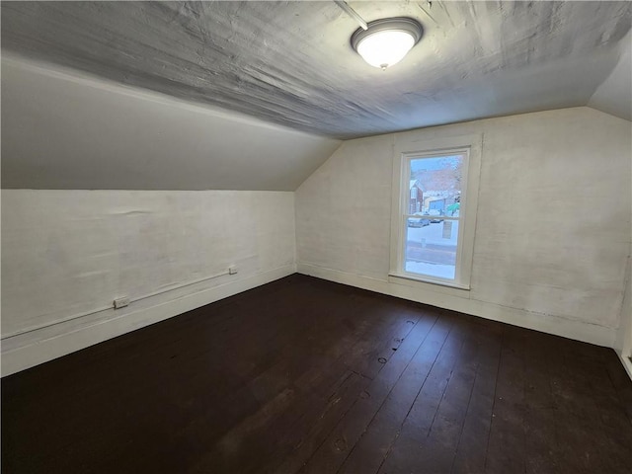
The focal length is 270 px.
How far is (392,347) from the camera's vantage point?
2514 mm

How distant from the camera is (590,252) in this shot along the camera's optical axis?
2422mm

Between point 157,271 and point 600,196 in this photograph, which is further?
point 157,271

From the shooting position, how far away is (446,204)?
3170 millimetres

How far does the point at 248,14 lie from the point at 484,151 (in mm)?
2680

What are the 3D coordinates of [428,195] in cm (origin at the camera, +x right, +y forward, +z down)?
(138, 330, -52)

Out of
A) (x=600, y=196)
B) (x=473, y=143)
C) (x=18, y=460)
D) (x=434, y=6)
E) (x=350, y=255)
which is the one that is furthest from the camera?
(x=350, y=255)

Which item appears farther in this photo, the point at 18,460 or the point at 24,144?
the point at 24,144

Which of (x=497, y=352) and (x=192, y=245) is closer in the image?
(x=497, y=352)

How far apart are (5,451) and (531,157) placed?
4469 mm

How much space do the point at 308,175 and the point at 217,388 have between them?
10.4ft

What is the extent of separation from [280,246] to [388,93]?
3003mm

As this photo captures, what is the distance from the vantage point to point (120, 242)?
2.76m

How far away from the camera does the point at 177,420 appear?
1753 millimetres

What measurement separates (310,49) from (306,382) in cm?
221

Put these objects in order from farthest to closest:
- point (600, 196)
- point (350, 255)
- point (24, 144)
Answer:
point (350, 255) > point (600, 196) > point (24, 144)

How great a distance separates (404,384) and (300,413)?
82 cm

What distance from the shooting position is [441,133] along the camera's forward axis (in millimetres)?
3037

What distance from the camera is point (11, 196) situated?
2.14 m

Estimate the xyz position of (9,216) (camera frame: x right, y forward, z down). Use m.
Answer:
(-2.45, 2.14, -0.16)

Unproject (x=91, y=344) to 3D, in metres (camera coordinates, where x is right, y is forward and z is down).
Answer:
(-2.17, 2.59, 1.04)

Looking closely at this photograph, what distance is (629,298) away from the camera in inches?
87.9

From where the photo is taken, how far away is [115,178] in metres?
2.51
